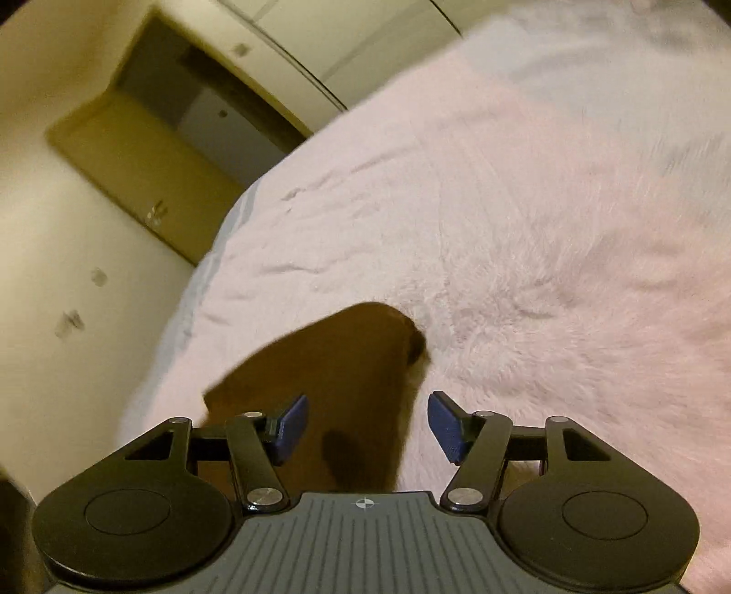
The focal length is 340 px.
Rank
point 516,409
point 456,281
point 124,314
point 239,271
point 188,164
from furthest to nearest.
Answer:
point 188,164 > point 124,314 > point 239,271 > point 456,281 > point 516,409

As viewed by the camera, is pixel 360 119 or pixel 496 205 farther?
pixel 360 119

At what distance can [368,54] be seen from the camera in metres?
1.580

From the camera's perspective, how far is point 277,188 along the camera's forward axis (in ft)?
3.334

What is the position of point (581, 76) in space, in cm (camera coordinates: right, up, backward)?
(24.4, 27.7, -25.5)

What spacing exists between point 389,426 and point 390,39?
2.146 meters

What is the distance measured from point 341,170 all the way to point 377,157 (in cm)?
13.1

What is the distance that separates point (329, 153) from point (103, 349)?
5.109 ft

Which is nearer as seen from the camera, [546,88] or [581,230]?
[581,230]

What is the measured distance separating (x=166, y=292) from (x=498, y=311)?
2.105m

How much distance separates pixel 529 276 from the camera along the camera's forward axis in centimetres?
17.9

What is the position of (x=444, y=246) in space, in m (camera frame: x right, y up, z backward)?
(0.058, 0.055, -0.255)

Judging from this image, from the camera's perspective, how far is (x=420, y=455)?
158mm

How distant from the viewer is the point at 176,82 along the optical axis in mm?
2313

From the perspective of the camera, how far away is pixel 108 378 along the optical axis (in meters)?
1.369

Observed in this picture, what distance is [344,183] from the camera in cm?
56.2

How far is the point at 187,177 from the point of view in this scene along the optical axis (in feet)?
6.699

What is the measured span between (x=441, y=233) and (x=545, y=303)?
128 millimetres

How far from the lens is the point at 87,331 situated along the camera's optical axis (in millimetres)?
1346

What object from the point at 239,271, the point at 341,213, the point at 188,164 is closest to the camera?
the point at 341,213

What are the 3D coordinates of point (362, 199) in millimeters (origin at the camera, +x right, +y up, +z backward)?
(-9, 162, -448)

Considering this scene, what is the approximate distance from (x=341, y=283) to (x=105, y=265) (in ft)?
6.399
